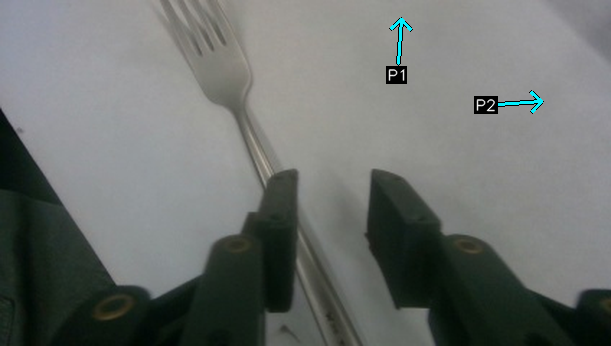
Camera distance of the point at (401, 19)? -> Around 0.138 m.
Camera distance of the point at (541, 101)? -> It's roughly 0.128 m from the lens.
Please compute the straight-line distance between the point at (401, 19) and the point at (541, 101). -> 0.068 m
